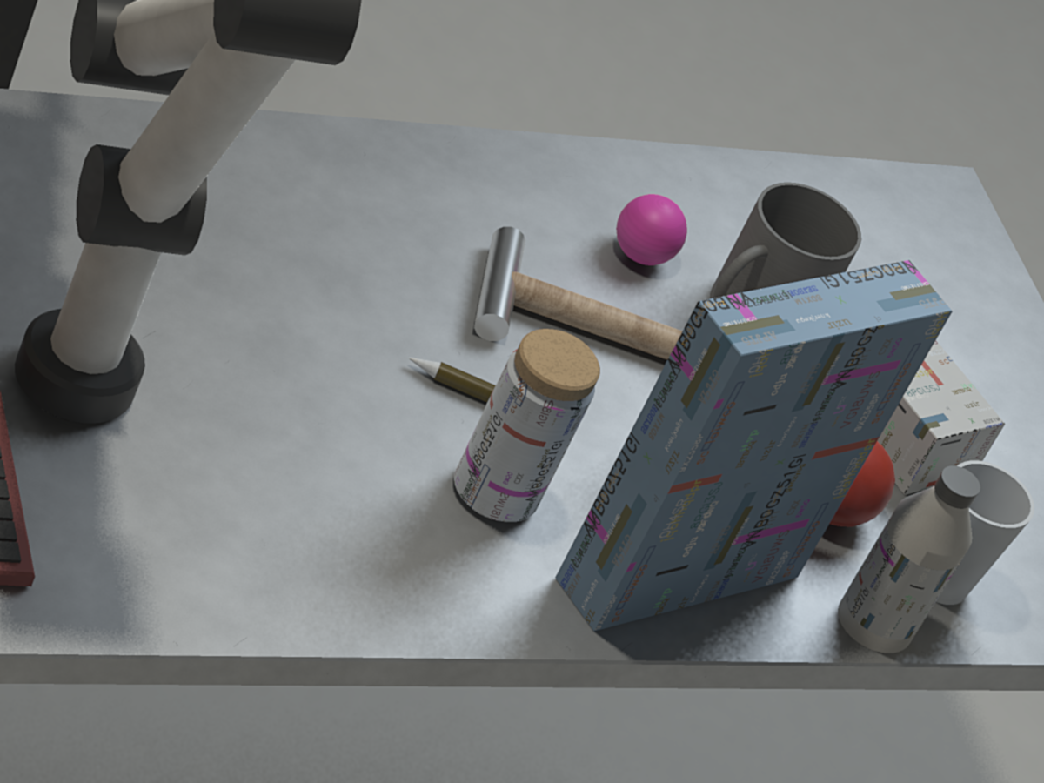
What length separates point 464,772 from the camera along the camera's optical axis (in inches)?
139.31

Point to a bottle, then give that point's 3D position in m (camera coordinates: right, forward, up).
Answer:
[910,564], at (0.280, 2.597, -0.124)

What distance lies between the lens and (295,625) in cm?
246.7

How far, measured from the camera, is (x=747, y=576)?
8.642 ft

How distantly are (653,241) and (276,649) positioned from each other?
0.570 metres

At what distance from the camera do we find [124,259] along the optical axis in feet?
8.047

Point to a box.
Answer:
(750, 441)

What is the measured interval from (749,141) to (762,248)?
5.502 ft

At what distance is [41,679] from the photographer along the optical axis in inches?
93.88

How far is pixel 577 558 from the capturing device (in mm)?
2566

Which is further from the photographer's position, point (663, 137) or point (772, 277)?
point (663, 137)

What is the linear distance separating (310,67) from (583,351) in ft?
5.815

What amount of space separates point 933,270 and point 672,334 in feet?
1.066

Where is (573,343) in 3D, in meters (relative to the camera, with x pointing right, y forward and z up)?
(0.037, 2.559, 0.034)

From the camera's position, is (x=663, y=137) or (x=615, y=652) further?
(x=663, y=137)

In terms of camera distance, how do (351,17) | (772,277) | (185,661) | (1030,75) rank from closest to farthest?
1. (351,17)
2. (185,661)
3. (772,277)
4. (1030,75)

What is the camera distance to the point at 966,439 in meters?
2.782

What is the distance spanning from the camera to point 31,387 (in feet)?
8.281

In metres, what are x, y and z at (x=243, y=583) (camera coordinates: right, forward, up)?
(-0.192, 2.479, -0.132)
